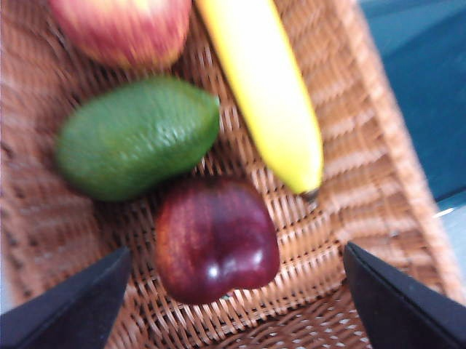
Tell me the coordinates of the banana in the camera's frame of reference, where the axes are x right, y down, z forward, in cm.
0.3, -7.7, 17.4

In cm, what is the displacement from the camera's optical center to the apple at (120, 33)? Use the axes x right, y down, z forward.
-5.4, -6.5, 15.3

